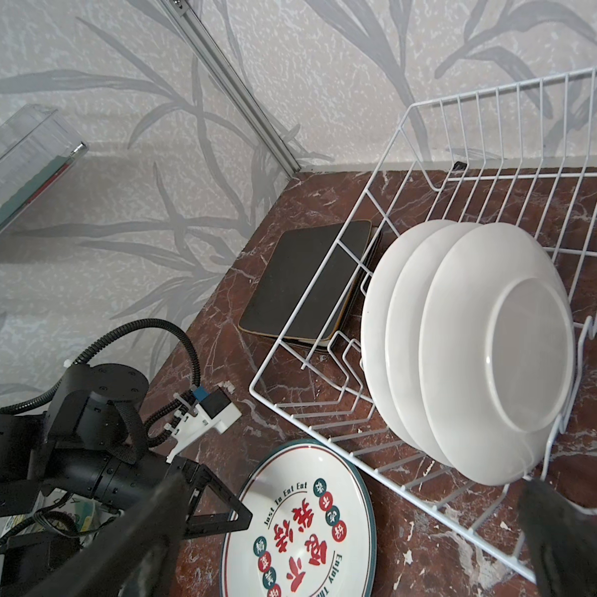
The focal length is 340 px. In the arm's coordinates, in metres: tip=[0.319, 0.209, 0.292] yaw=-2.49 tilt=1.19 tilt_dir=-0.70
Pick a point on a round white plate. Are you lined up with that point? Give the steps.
Round white plate: at (497, 345)
Spot straight below the gripper: (502, 551)
Error right in the image ≈ 0.048 m
Error up in the image ≈ 0.101 m
Image right, in the arm's axes = (cos(yaw), sin(yaw)) = (cos(-2.49), sin(-2.49)) = (-0.795, -0.606)
Image up, in the arm's axes = (-sin(yaw), cos(yaw)) = (0.606, -0.795)
Move = error right × image right + error up × image up = 0.048 × (-0.795, -0.606) + 0.101 × (0.606, -0.795) = (0.023, -0.109) m
Target = tip + move = (0.319, 0.209) + (0.023, -0.109) = (0.342, 0.100) m
Length of the move = √(0.023² + (-0.109)²) = 0.111 m
Lined up (within 0.02 m)? 0.111 ≥ 0.02, so no
